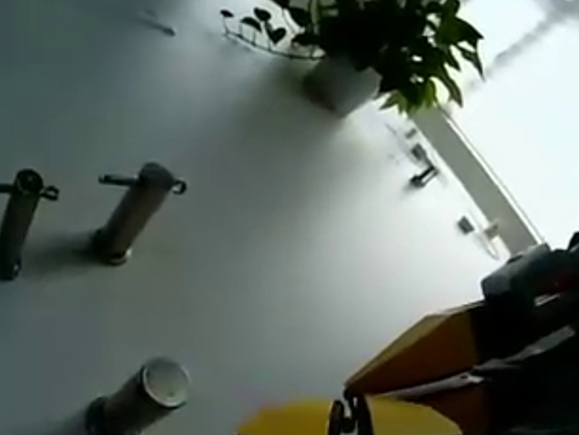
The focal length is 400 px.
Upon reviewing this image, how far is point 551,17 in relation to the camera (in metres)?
1.960

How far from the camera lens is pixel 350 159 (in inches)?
27.49

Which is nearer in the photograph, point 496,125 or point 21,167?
point 21,167

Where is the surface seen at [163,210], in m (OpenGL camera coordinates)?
(-0.092, 0.005, -0.284)

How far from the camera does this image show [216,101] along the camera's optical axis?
0.461 m

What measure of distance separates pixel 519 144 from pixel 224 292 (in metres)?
2.389

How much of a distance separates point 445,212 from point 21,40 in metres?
1.046

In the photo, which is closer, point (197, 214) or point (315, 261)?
point (197, 214)

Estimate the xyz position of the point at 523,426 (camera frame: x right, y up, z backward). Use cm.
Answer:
(8.4, -7.8, -11.5)

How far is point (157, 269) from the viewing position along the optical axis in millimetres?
246

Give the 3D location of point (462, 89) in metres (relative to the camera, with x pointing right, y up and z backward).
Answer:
(1.091, 0.832, -2.320)

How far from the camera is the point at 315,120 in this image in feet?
2.282

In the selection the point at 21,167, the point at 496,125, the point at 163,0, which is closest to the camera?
the point at 21,167

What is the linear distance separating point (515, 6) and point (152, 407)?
9.470 feet

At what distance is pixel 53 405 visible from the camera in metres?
0.145

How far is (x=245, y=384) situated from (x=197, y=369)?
34 mm

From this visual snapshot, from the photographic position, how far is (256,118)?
1.676 ft

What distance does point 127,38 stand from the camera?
39.7 centimetres

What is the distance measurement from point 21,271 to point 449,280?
26.57 inches

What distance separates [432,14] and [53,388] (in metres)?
0.869

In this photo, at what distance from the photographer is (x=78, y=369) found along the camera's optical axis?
167 millimetres

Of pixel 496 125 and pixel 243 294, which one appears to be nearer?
pixel 243 294

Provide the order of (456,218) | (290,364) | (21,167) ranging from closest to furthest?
(21,167), (290,364), (456,218)
